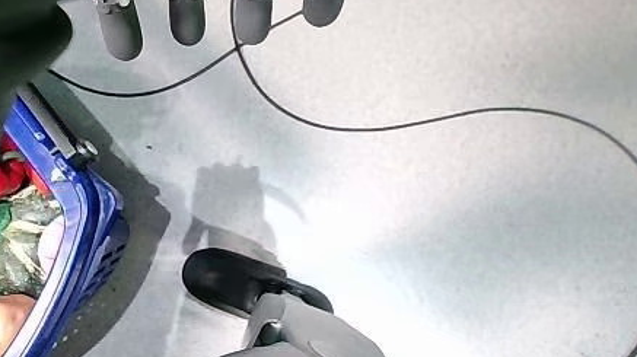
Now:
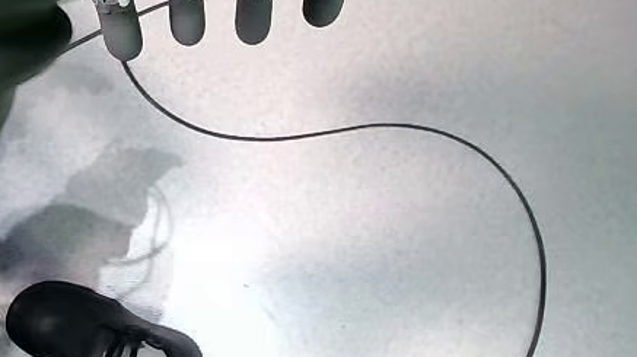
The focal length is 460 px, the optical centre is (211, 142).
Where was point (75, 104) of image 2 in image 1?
[215, 111]
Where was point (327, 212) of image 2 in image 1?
[437, 189]
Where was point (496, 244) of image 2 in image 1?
[615, 215]
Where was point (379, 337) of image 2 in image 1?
[493, 299]
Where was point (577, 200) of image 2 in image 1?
out of view
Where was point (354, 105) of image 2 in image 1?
[459, 94]
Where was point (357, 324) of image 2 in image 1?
[471, 287]
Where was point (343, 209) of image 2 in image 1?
[452, 186]
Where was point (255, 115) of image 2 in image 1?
[365, 109]
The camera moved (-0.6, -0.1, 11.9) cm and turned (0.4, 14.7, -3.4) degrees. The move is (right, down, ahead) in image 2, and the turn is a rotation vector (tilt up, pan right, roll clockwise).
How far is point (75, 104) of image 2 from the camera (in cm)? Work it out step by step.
In image 1: (215, 111)
Lens distortion: small
With the camera's turn undone = (215, 111) rotated by (-0.4, -14.7, 3.4) degrees = (97, 110)
Disparity in x = 97 - 75 = 22 px
Pixels from centre = 97 - 211 = -114 px
Depth = (focal length * move right - pixels from centre * move ahead) / disparity = (460 * (-0.6) - (-114) * 11.9) / 22 = (-276 - (-1356.6)) / 22 = 1080.6 / 22 = 49.1 cm
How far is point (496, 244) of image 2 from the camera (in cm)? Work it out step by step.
In image 1: (615, 215)
Lens distortion: small
With the camera's turn undone = (615, 215) rotated by (-0.4, -14.7, 3.4) degrees = (438, 223)
Disparity in x = 438 - 496 = -58 px
Pixels from centre = 438 - 211 = 227 px
Depth = (focal length * move right - pixels from centre * move ahead) / disparity = (460 * (-0.6) - 227 * 11.9) / (-58) = (-276 - 2701.3) / (-58) = -2977.3 / (-58) = 51.3 cm
